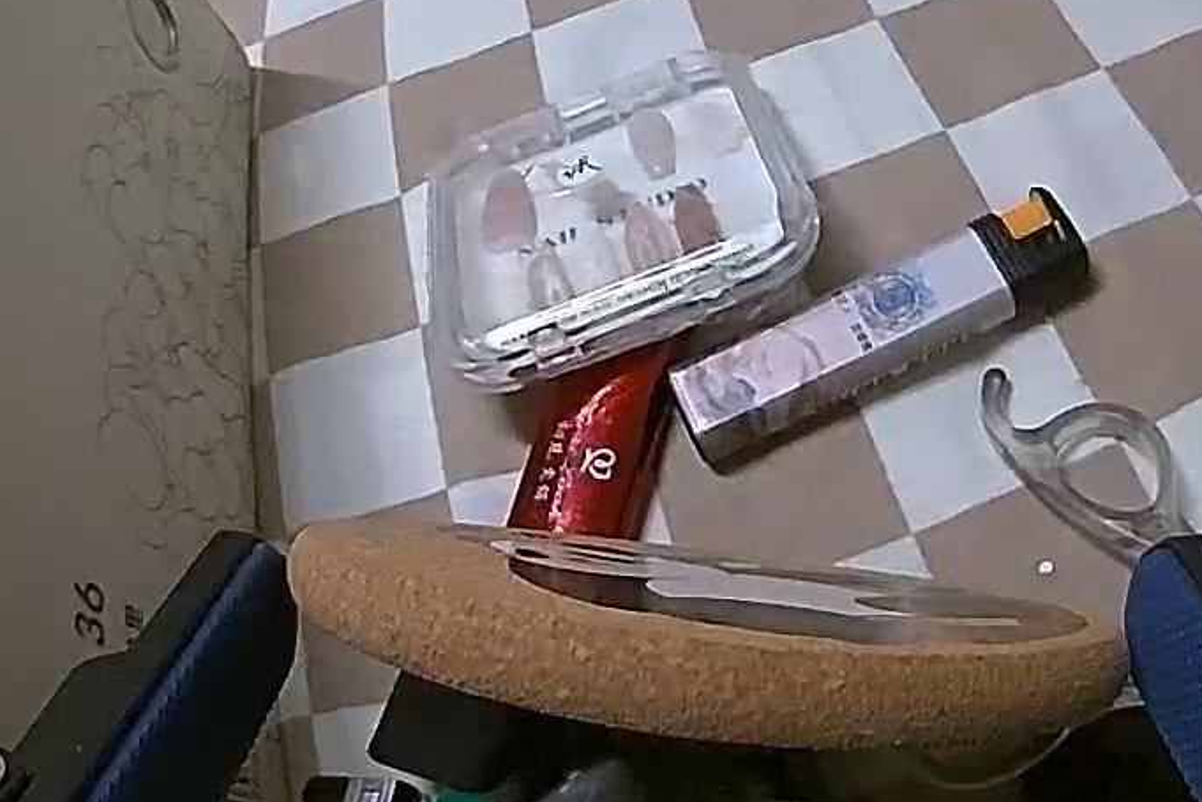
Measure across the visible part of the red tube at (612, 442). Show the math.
True span ≈ 2.5 cm
Edge pixels: (526, 427), (661, 452)
Apparent span = √((661 - 526)² + (452 - 427)²) = 137 px
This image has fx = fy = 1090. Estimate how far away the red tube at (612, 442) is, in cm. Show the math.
Depth = focal length · true span / apparent span = 1090 · 2.5 / 137 = 19.9 cm
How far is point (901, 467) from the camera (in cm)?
18.4
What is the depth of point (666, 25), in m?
0.258
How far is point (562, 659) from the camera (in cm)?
9.3
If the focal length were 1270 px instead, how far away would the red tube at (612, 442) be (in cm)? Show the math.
Depth = focal length · true span / apparent span = 1270 · 2.5 / 137 = 23.2 cm
